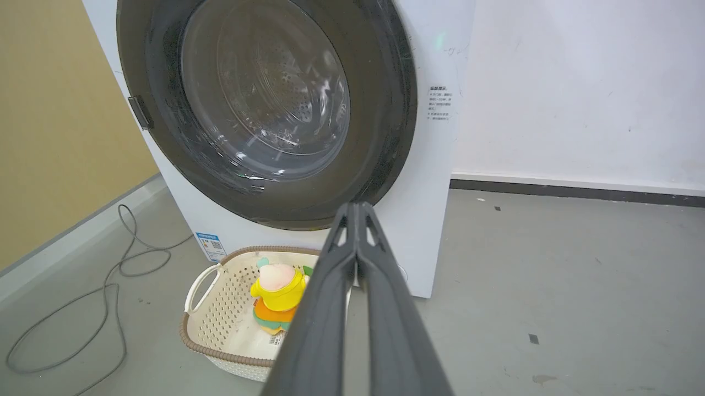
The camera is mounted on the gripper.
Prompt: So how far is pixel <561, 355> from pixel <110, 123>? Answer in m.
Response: 1.515 m

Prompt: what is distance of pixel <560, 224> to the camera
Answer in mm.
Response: 828 mm

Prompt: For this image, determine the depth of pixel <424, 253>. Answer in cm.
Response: 54.7 cm

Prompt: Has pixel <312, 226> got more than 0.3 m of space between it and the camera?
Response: yes

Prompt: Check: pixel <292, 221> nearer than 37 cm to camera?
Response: no

